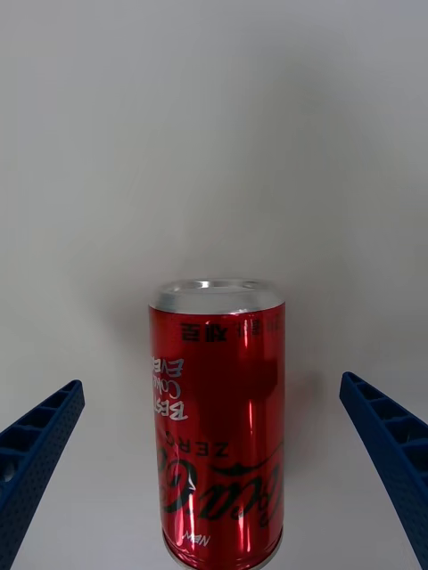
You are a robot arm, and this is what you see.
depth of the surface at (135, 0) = 16.0 centimeters
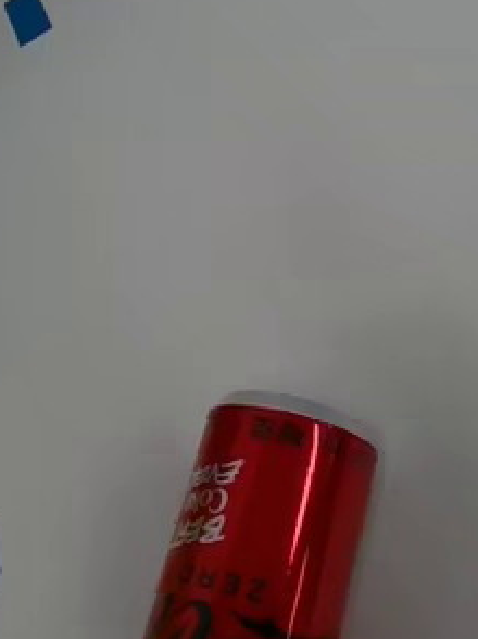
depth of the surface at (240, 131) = 35.2 centimeters
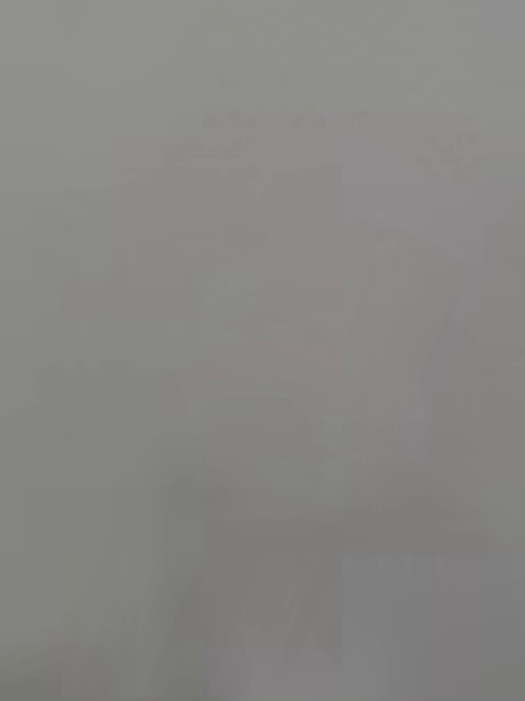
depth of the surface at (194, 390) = 23.8 centimeters
